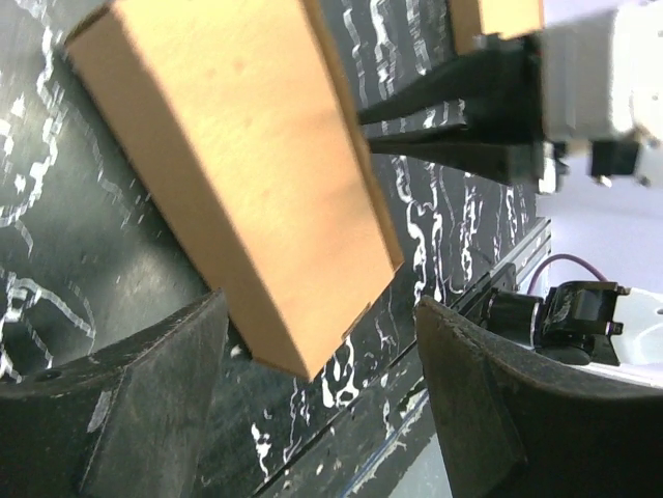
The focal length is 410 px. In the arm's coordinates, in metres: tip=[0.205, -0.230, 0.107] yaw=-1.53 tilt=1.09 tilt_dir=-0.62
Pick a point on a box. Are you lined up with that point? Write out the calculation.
Box: pixel (510, 18)
Where the gripper would land, going straight down: (183, 276)
Gap right in the picture: about 0.367 m
Gap up in the picture: about 0.243 m
Picture right, in the arm's axes = (cos(yaw), sin(yaw)) = (cos(-1.53), sin(-1.53)) = (0.041, -0.999)
Picture up, in the arm's axes = (-sin(yaw), cos(yaw)) = (0.999, 0.041)
Move = gap right * picture right + gap up * picture up = 0.367 * (0.041, -0.999) + 0.243 * (0.999, 0.041) = (0.258, -0.357) m
Target = tip + move = (0.205, -0.230) + (0.258, -0.357) = (0.463, -0.587) m
Length of the move = sqrt(0.258^2 + (-0.357)^2) = 0.440 m
Lined up (within 0.02 m)? 0.440 >= 0.02, so no
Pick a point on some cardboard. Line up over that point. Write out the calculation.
Cardboard: pixel (224, 99)
Where the gripper would land, going straight down: (183, 276)
Gap right in the picture: about -0.010 m, ignoring height (the point only appears right of the landing spot because of the viewpoint)
Gap up in the picture: about 0.078 m
Picture right, in the arm's axes = (cos(yaw), sin(yaw)) = (cos(-1.53), sin(-1.53)) = (0.041, -0.999)
Picture up, in the arm's axes = (-sin(yaw), cos(yaw)) = (0.999, 0.041)
Move = gap right * picture right + gap up * picture up = -0.010 * (0.041, -0.999) + 0.078 * (0.999, 0.041) = (0.078, 0.013) m
Target = tip + move = (0.205, -0.230) + (0.078, 0.013) = (0.283, -0.217) m
Length of the move = sqrt(0.078^2 + 0.013^2) = 0.079 m
Lined up before moving (within 0.02 m)? 0.079 >= 0.02, so no
